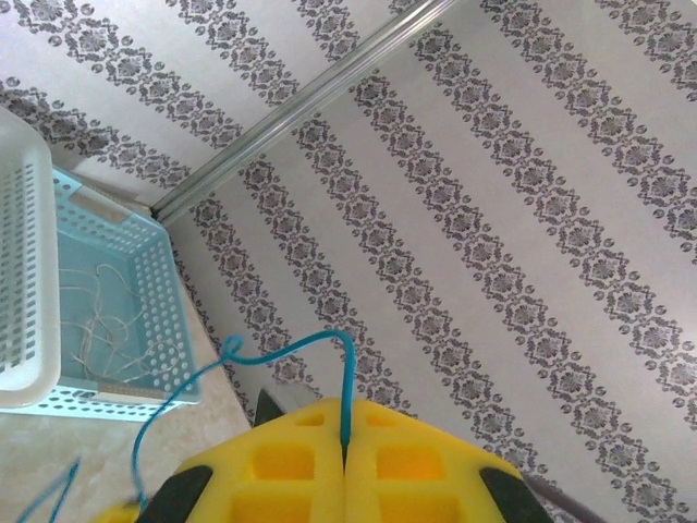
Question: Between point x=144, y=86 and point x=231, y=177, which is nearer the lens?
(A) point x=144, y=86
(B) point x=231, y=177
Answer: (A)

Question: Between point x=190, y=412 and point x=410, y=223, which is nearer the lens?
(A) point x=190, y=412
(B) point x=410, y=223
Answer: (A)

Question: Between point x=68, y=213 and point x=403, y=256, which is nearer the lens?
(A) point x=403, y=256
(B) point x=68, y=213
Answer: (B)

